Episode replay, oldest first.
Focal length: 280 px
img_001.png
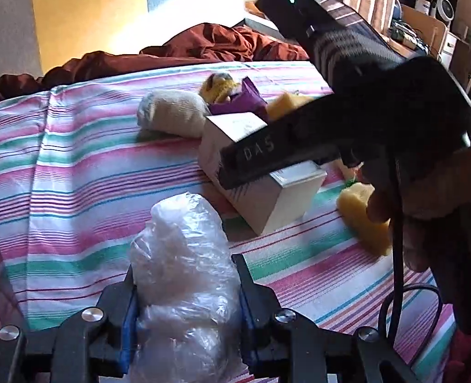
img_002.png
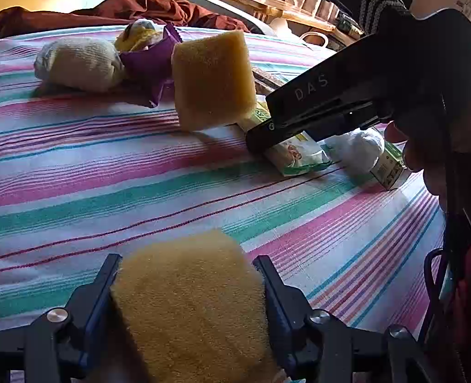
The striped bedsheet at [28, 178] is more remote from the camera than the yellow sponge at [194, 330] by 40 mm.
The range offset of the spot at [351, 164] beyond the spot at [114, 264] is 149 mm.
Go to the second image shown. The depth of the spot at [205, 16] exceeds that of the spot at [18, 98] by 450 mm.
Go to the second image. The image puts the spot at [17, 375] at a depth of 69 mm.
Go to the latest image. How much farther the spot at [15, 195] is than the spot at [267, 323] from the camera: 23 mm.
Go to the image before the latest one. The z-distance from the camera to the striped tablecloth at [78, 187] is 230 mm.
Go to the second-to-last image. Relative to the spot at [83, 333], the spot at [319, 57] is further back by 50 mm.
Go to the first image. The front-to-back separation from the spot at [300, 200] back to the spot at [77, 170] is 37 mm.
